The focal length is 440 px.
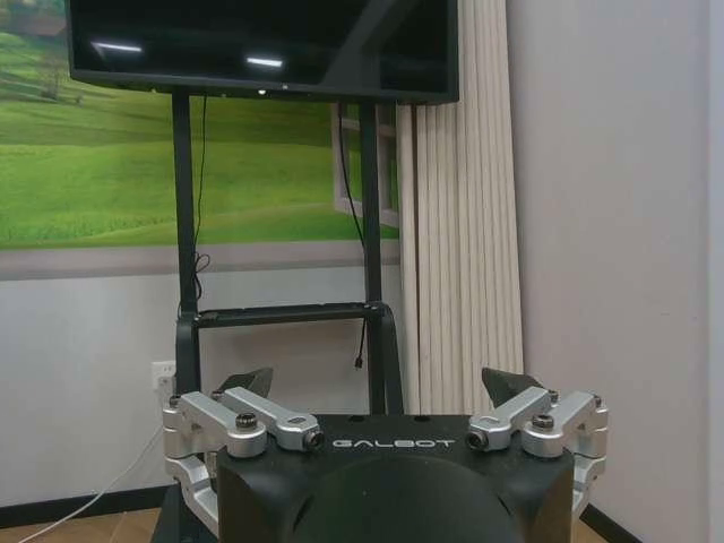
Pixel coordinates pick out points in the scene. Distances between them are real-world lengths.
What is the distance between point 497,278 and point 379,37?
75.5 cm

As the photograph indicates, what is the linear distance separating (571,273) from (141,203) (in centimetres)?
120.5

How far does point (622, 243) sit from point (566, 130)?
1.149 feet

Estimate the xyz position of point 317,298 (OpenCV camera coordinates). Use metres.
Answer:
(-0.120, 0.066, 1.372)

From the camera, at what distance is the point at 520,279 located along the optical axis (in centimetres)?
138.8

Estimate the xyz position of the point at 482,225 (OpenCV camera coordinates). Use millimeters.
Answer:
(378, -154, 1323)

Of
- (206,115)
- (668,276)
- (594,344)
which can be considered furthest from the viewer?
(206,115)

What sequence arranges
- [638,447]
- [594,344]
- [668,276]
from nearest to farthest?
[668,276] < [638,447] < [594,344]

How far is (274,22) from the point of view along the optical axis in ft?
3.53

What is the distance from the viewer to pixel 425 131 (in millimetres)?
1284

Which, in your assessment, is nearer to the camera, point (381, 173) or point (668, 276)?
point (668, 276)

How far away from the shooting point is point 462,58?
4.248 ft

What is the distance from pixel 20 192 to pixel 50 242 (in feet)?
0.49

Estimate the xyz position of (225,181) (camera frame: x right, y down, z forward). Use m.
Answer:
(-0.384, -0.281, 1.298)

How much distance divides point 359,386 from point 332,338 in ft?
0.59

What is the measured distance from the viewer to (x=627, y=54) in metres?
0.97

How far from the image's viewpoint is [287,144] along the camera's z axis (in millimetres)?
1331

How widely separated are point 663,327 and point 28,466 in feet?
5.38

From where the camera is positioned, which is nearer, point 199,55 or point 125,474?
point 199,55

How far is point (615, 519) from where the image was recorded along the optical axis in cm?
107.8

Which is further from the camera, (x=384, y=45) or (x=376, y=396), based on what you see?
(x=376, y=396)

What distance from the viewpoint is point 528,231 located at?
133.9 centimetres

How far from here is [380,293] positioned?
50.88 inches
